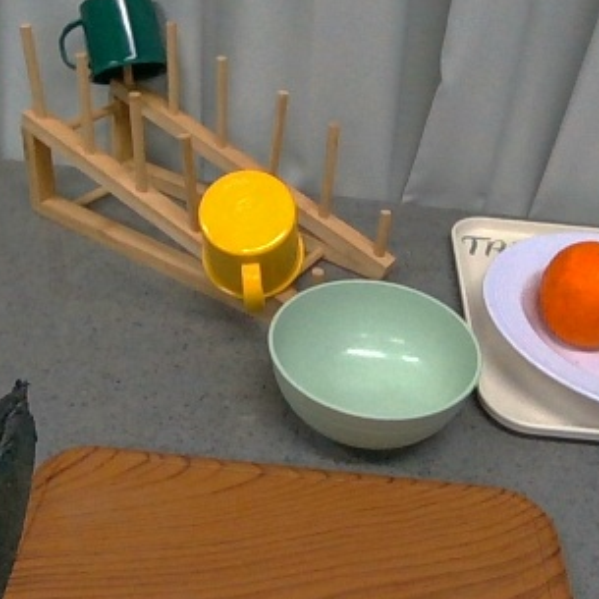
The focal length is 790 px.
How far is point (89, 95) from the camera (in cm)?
69.5
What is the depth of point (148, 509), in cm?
43.7
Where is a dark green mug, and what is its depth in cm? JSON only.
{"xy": [118, 20], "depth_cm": 67.3}
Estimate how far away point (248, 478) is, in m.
0.46
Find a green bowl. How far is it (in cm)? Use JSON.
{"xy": [376, 364], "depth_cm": 55.2}
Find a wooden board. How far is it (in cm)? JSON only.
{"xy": [193, 596], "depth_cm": 39.3}
